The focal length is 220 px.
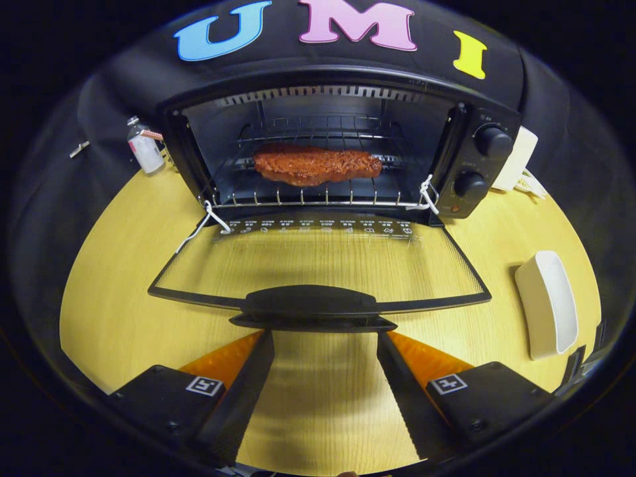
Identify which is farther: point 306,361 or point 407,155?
point 407,155

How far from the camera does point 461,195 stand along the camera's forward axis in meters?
0.185

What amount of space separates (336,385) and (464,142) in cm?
27.3

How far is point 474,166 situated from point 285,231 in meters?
0.227

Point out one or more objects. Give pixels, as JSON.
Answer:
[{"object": "pale yellow wooden table", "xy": [112, 312]}, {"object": "small bottle", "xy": [144, 148]}]

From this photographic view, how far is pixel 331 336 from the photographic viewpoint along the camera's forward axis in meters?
0.183

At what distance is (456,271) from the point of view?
0.689ft

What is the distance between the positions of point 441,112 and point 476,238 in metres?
0.190

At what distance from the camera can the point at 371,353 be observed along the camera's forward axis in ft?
0.552

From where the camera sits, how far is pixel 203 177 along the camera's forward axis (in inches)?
8.30

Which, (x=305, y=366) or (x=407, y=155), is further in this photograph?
(x=407, y=155)

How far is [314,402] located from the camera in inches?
5.55

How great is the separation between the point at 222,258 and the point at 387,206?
0.205 meters

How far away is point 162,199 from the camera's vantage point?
0.334 metres

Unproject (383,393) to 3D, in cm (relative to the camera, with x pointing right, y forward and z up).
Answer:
(5.8, 14.0, -15.9)

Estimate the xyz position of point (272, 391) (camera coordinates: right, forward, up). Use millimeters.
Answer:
(-44, 150, -162)

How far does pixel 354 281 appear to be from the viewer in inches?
8.40

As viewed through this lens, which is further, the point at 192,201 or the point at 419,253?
the point at 192,201
